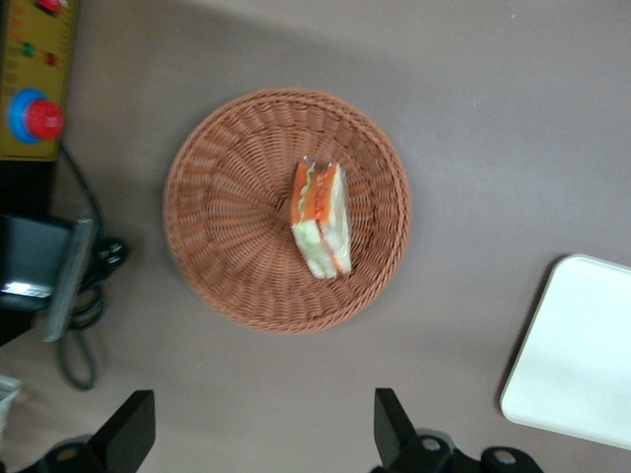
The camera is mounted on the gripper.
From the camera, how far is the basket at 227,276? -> Somewhere near 50.2cm.
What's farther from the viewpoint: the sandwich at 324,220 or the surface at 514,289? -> The farther one is the surface at 514,289.
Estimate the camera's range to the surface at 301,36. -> Around 46.6cm.
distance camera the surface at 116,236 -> It's roughly 50.2cm from the lens.
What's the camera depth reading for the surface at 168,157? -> Around 48.6cm.
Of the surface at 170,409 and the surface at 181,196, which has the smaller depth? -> Should be the surface at 181,196.
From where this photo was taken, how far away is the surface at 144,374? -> Maybe 54.1cm.
